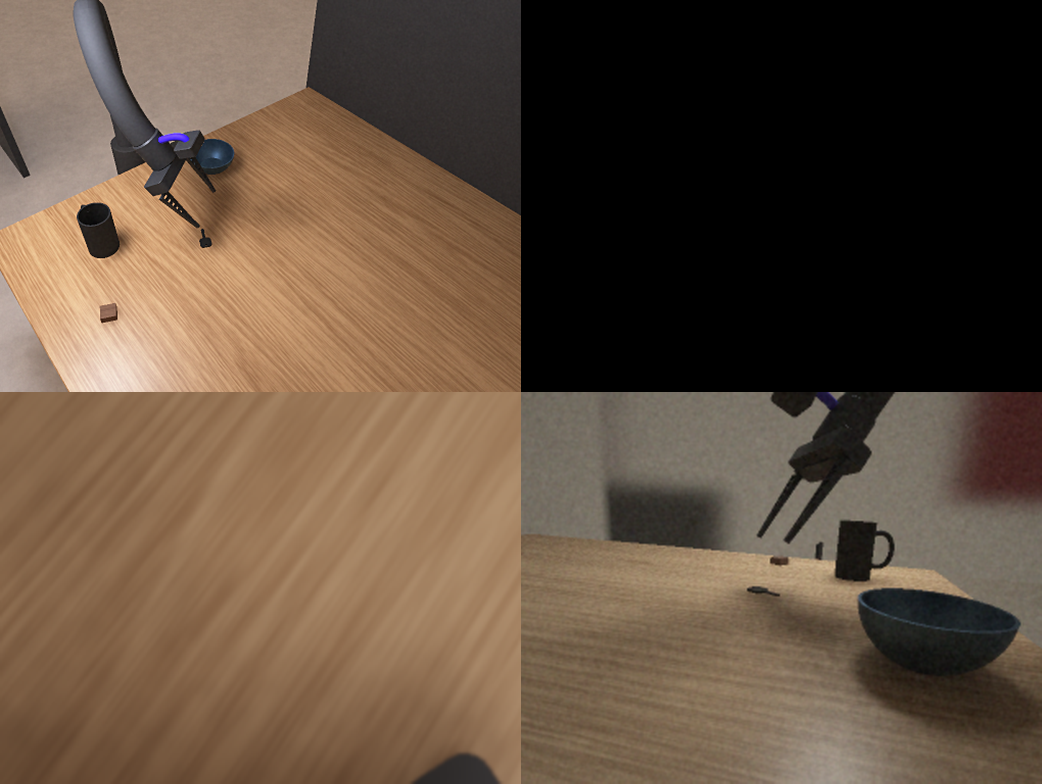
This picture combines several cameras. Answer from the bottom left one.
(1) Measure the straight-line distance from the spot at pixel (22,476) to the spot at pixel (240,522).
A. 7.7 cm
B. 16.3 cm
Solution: A. 7.7 cm
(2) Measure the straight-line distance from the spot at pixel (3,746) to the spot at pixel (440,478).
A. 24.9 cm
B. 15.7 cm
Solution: B. 15.7 cm
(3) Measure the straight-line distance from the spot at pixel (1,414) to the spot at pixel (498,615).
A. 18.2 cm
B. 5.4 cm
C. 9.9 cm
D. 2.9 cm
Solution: A. 18.2 cm
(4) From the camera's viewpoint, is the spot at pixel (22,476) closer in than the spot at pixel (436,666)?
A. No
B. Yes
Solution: A. No
